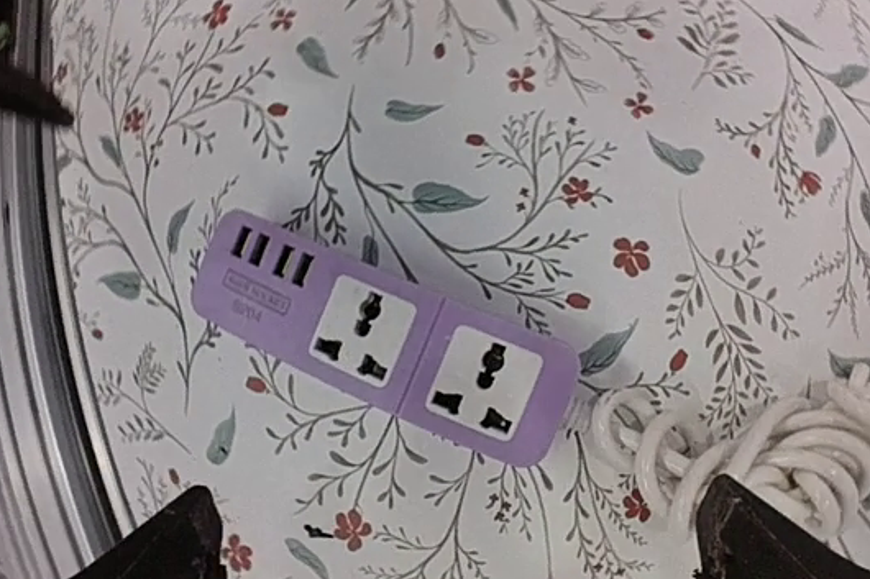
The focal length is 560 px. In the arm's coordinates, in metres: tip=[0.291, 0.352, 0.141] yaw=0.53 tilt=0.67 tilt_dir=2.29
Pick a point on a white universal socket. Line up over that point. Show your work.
White universal socket: at (509, 392)
Where the gripper would land: (499, 441)
Error right in the picture ≈ 0.004 m
Error up in the picture ≈ 0.017 m
Picture right, in the arm's axes = (cos(yaw), sin(yaw)) = (cos(0.53), sin(0.53)) = (0.863, 0.506)
Picture up, in the arm's axes = (-sin(yaw), cos(yaw)) = (-0.506, 0.863)
Move = error right * picture right + error up * picture up = 0.004 * (0.863, 0.506) + 0.017 * (-0.506, 0.863) = (-0.005, 0.017) m
Goal = tip + move = (0.291, 0.352) + (-0.005, 0.017) = (0.286, 0.369) m
Length of the move = sqrt((-0.005)^2 + 0.017^2) = 0.018 m
Lined up before the move (within 0.02 m)? 0.018 < 0.02, so yes
